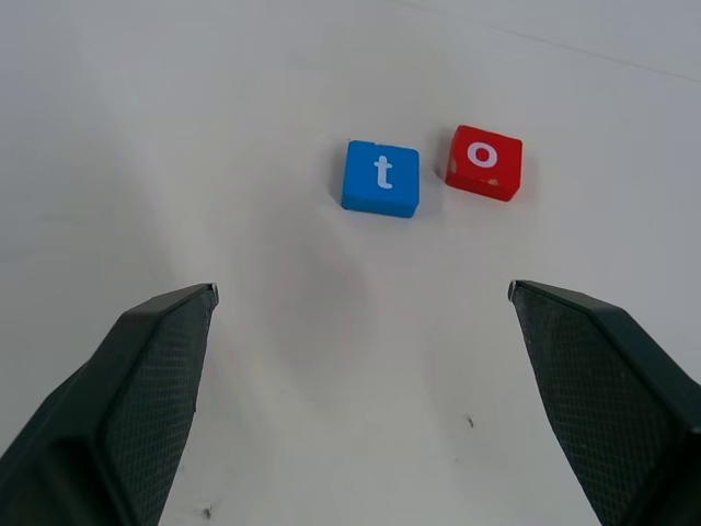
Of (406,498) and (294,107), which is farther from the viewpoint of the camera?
(294,107)

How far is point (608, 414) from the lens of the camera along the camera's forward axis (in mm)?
68

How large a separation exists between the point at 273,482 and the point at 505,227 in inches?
5.59

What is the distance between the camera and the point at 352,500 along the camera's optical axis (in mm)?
139

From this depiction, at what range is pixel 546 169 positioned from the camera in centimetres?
21.4

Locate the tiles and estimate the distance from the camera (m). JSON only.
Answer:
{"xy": [379, 178], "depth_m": 0.184}

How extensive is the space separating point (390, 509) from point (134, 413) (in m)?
0.11

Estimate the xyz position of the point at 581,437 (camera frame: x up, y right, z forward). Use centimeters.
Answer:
(-3.1, 4.2, 7.5)

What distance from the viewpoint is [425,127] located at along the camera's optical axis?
216mm

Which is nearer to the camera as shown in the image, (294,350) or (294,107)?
(294,350)

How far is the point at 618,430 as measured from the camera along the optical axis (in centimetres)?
6.5

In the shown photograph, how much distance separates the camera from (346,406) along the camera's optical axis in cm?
15.2

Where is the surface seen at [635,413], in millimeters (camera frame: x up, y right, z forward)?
(-22, 42, 62)

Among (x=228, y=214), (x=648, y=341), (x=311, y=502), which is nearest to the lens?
(x=648, y=341)

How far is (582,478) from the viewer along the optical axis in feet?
0.25

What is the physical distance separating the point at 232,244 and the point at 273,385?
58mm

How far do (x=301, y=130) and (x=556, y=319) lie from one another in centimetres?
15.5

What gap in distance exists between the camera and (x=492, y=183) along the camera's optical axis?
0.19 meters
